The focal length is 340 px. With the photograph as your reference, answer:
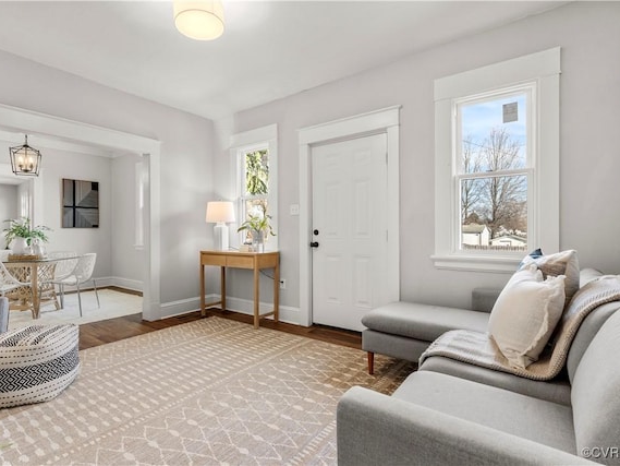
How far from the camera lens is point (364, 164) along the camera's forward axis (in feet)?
11.1

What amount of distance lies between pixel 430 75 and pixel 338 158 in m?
1.10

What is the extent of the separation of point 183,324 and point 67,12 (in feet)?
9.63

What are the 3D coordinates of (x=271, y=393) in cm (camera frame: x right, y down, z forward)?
(-24, 102, 218)

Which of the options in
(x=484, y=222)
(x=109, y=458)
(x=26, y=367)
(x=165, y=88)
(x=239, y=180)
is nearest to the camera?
(x=109, y=458)

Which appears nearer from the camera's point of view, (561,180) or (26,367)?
(26,367)

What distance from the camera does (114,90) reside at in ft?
11.8

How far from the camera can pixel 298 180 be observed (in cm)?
378

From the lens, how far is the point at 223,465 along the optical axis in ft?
5.00

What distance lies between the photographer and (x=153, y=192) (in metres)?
3.96

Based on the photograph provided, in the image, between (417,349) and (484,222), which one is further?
(484,222)

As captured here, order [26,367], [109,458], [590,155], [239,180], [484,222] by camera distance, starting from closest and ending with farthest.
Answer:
[109,458] < [26,367] < [590,155] < [484,222] < [239,180]

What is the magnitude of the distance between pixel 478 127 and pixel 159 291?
12.2 ft

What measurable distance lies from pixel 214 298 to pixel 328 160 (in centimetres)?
246

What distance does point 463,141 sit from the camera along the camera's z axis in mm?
2864

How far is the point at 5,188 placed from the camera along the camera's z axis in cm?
624

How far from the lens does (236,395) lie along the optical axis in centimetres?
215

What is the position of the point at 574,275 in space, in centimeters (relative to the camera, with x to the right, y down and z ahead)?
(120, 19, 160)

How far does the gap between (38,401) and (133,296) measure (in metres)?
3.52

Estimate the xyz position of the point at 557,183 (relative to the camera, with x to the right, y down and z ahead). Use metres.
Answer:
(1.71, -0.34, 2.42)

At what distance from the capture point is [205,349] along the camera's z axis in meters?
2.96

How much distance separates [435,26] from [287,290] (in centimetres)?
283
